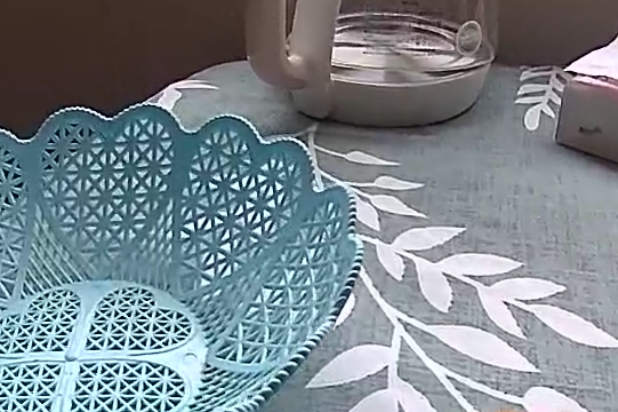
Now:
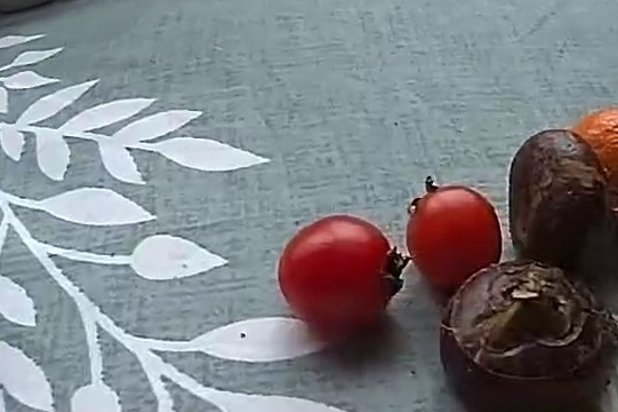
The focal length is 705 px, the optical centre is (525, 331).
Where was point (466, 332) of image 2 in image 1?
out of view
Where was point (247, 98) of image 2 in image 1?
[601, 286]
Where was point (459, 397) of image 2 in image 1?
out of view
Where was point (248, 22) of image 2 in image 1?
[590, 212]
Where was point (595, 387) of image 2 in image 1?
out of view
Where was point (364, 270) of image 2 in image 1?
out of view
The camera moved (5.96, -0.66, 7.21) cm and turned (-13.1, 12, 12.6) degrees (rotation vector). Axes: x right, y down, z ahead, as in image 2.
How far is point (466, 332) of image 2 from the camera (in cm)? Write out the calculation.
In image 1: out of view, so can't triangulate
Estimated depth ~ 15.9 cm
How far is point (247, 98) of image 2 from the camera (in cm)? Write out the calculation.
In image 1: (601, 286)
Lens distortion: too large to triangulate
Estimated depth ~ 23.9 cm
